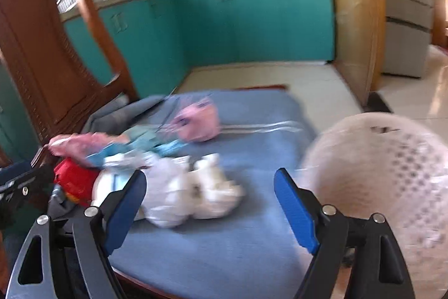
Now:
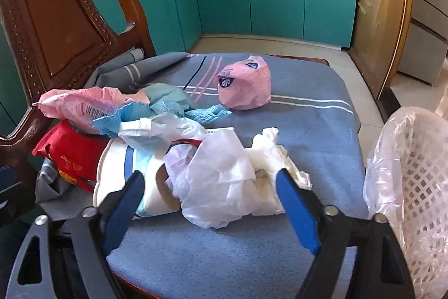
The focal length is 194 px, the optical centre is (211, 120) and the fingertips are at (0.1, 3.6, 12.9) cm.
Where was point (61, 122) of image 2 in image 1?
[66, 159]
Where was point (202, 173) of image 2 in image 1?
[153, 187]
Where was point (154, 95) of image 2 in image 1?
[133, 136]
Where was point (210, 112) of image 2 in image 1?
[171, 146]
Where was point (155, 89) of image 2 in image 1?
[133, 131]
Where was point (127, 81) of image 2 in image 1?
[115, 125]
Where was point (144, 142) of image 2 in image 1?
[123, 170]
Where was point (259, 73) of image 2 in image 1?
[206, 111]
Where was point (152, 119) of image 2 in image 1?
[125, 154]
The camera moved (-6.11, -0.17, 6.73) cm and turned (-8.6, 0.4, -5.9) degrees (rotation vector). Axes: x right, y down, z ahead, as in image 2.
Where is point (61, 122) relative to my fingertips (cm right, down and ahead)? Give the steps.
Match in image 1: (66, 159)
Lens distortion: too large to triangulate
Depth ≈ 18.0 cm
Right of the camera ≈ -18.1 cm
Down from the camera ≈ 0.3 cm
From the fingertips = (right, down, depth) - fingertips = (-18.1, 0.3, 18.0) - (0.1, 3.6, 12.9) = (-18.2, -3.3, 5.1) cm
Between the fingers? no
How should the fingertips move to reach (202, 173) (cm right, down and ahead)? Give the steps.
Match in image 1: (153, 187)
Lens distortion: too large to triangulate
Depth ≈ 12.4 cm
Right of the camera = (x - centre x) × depth / focal length = (202 - 211) × 12.4 / 194 = -0.6 cm
Down from the camera = (y - centre y) × depth / focal length = (173 - 120) × 12.4 / 194 = 3.4 cm
From the fingertips = (right, down, depth) - fingertips = (-0.6, 3.4, 12.4) - (0.1, 3.6, 12.9) = (-0.7, -0.2, -0.5) cm
Between the fingers? yes
